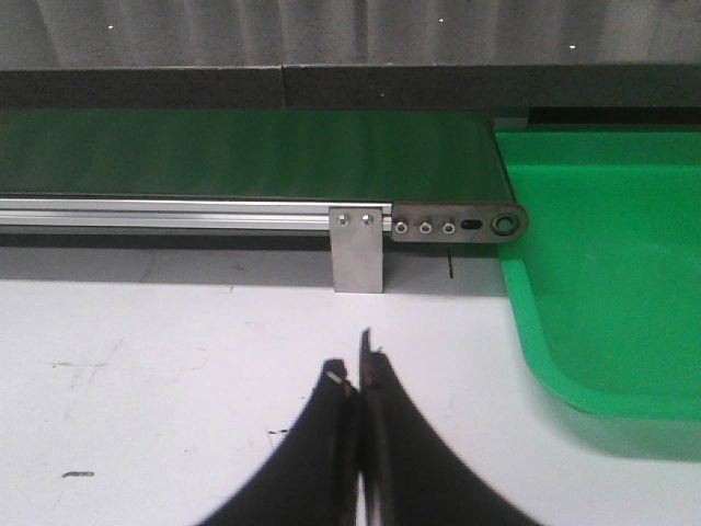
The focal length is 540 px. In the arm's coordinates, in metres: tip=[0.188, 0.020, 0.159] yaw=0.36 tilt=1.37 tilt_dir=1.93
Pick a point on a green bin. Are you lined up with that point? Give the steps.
Green bin: at (613, 285)
Going straight down, the gripper lands: below the image
Offset right in the image ≈ 0.170 m
Offset up in the image ≈ 0.218 m
Image right, in the arm's axes = (cos(yaw), sin(yaw)) = (cos(0.36), sin(0.36)) = (0.936, 0.352)
Image up, in the arm's axes = (-sin(yaw), cos(yaw)) = (-0.352, 0.936)
Move = offset right × image right + offset up × image up = 0.170 × (0.936, 0.352) + 0.218 × (-0.352, 0.936) = (0.082, 0.264) m
New position = tip + move = (0.188, 0.020) + (0.082, 0.264) = (0.270, 0.284) m
Distance to move = √(0.082² + 0.264²) = 0.276 m
Lined up (within 0.02 m)? 0.276 ≥ 0.02, so no
